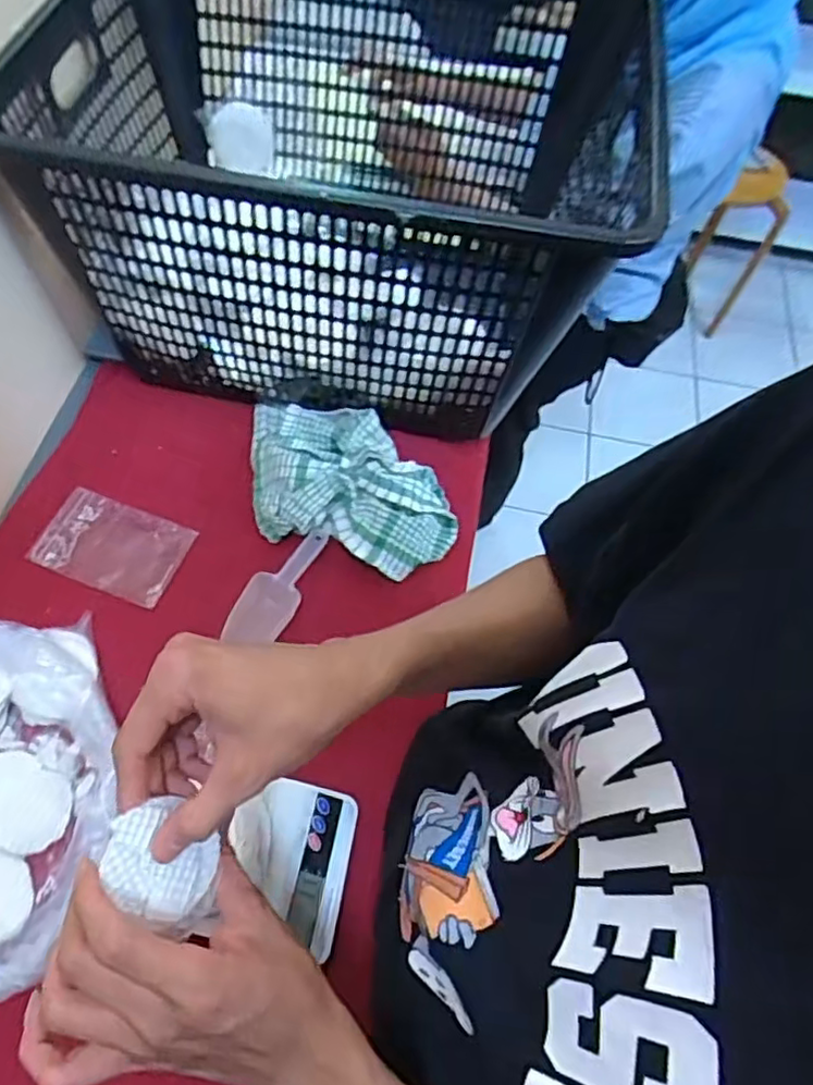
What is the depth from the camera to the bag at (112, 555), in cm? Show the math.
Edges: (49, 521), (176, 572)
True size across the view ≈ 14.4 cm
Size in pixels = sqrt((176 - 49)^2 + (572 - 521)^2) = 137 px
Focal length ≈ 680 px
Distance = focal length * true size / size in pixels = 680 * 14.4 / 137 = 71.5 cm
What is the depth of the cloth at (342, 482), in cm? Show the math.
Edges: (253, 518), (457, 518)
True size across the view ≈ 21.7 cm
Size in pixels = 457 - 253 = 204 px
Distance = focal length * true size / size in pixels = 680 * 21.7 / 204 = 72.3 cm
